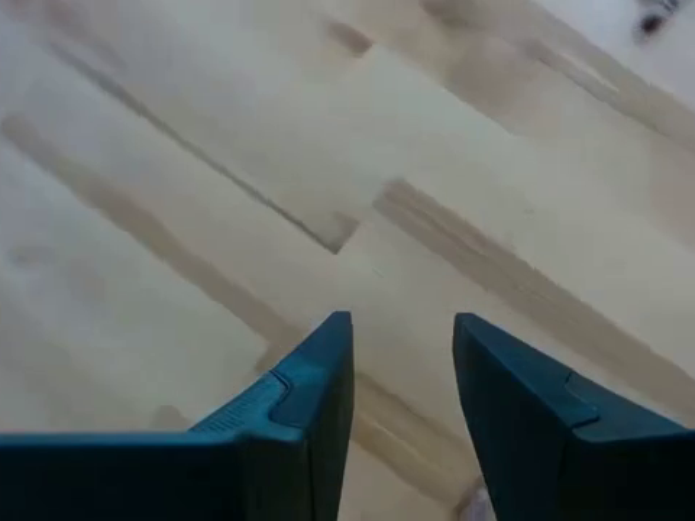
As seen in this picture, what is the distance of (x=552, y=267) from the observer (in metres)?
0.19

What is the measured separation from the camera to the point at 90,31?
0.722 ft

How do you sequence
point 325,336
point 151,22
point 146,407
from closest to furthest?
point 325,336 → point 146,407 → point 151,22

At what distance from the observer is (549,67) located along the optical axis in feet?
0.67

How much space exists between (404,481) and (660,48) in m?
0.22

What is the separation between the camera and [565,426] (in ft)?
0.19

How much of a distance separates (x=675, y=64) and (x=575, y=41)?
0.04 metres

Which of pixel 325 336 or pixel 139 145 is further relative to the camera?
pixel 139 145

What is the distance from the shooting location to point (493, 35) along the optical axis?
0.21m

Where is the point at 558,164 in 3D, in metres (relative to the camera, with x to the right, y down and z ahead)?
(0.091, -0.042, 0.198)

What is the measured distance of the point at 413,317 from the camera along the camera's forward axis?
0.633 ft

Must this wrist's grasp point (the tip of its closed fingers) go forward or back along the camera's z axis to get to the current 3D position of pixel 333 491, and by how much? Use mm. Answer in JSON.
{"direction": "back", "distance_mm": 32}

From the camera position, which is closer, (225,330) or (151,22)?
(225,330)

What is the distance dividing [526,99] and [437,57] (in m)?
0.04

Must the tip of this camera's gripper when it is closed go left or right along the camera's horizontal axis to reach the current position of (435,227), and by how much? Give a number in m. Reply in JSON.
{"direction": "right", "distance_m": 0.022}

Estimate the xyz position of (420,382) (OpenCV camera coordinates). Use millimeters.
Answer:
(30, 50, 189)

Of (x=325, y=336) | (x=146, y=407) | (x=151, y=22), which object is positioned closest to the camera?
(x=325, y=336)

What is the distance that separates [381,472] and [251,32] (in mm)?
199

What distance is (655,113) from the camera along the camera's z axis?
0.651 ft

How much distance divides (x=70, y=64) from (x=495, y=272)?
21.2 centimetres

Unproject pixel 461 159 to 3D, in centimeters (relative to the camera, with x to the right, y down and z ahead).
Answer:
(4.9, -4.4, 20.1)

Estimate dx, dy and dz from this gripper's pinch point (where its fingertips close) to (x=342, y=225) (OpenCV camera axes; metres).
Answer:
(-0.018, -0.034, 0.092)

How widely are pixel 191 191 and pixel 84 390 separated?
93mm

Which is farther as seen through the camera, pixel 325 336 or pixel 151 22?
pixel 151 22

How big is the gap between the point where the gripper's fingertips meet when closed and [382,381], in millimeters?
87

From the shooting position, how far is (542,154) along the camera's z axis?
0.20m

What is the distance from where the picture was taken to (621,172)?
19.6 cm
